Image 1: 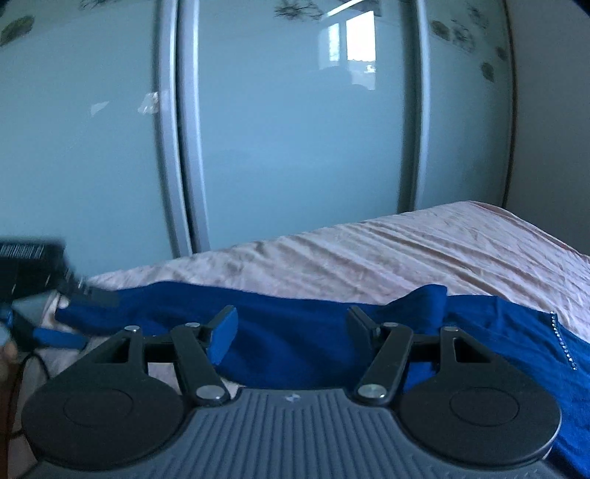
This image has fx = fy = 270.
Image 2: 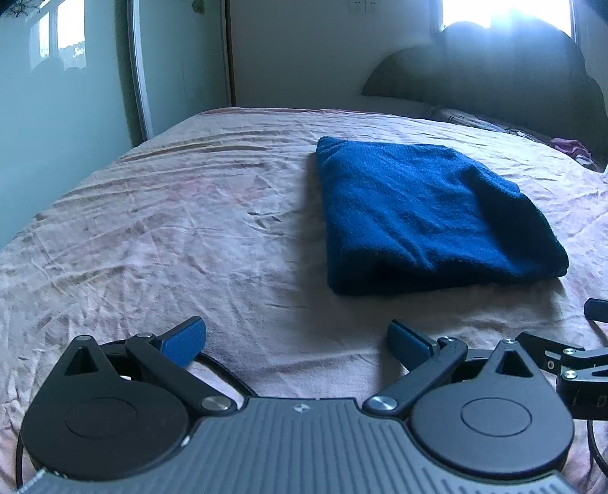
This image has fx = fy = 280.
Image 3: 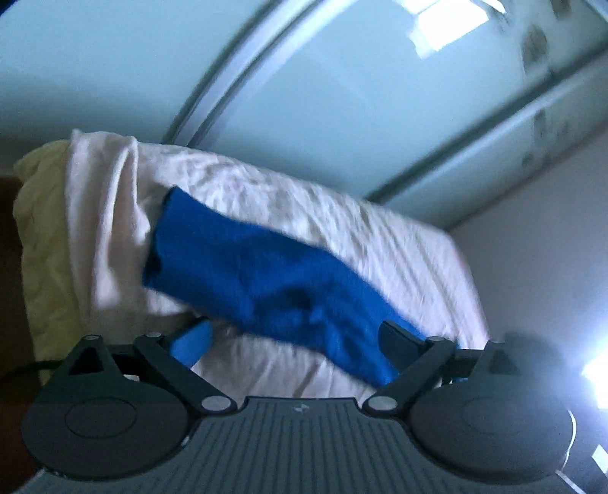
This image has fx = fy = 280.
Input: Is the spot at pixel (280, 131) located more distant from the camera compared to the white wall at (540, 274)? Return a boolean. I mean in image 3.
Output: false
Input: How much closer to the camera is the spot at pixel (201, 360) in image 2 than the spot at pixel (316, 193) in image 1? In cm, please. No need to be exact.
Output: 64 cm
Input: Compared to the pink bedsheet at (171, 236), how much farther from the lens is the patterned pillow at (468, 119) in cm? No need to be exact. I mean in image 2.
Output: 69 cm
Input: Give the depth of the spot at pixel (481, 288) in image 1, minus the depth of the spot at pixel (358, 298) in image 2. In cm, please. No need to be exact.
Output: 12 cm
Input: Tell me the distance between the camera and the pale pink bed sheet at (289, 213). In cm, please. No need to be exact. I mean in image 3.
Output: 27 cm
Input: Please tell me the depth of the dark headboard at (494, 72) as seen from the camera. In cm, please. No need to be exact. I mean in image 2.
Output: 101 cm
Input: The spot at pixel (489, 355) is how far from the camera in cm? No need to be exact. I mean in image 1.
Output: 7 cm
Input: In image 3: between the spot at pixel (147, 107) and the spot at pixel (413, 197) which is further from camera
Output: the spot at pixel (413, 197)
